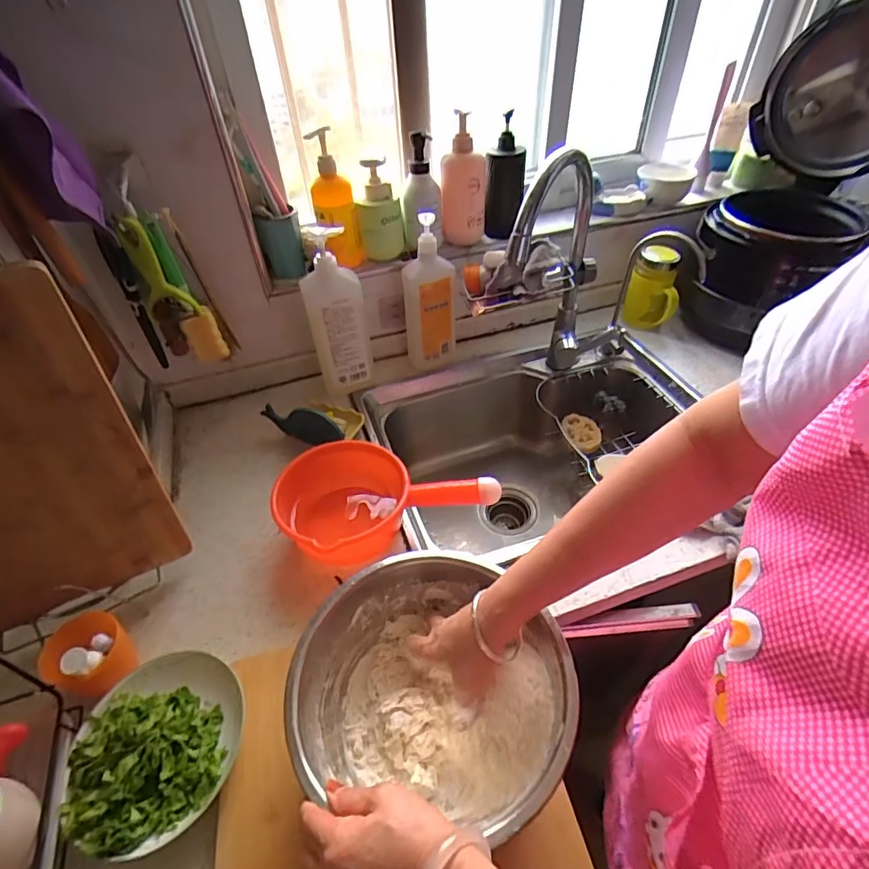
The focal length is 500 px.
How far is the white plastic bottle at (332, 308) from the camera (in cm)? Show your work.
Endpoints: (314, 224), (356, 390)
Physical span ≈ 28.9 cm
Apparent span = √((356 - 314)² + (390 - 224)²) = 171 px
Distance from the camera = focal length · physical span / apparent span = 500 · 28.9 / 171 = 84.5 cm
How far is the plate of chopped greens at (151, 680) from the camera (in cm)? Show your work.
Endpoints: (165, 653), (165, 846)
Physical span ≈ 19.5 cm
Apparent span = 846 - 653 = 193 px
Distance from the camera = focal length · physical span / apparent span = 500 · 19.5 / 193 = 50.5 cm
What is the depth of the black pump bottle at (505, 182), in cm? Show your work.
Endpoints: (508, 110), (504, 240)
Physical span ≈ 23.7 cm
Apparent span = √((508 - 504)² + (240 - 110)²) = 130 px
Distance from the camera = focal length · physical span / apparent span = 500 · 23.7 / 130 = 91.2 cm
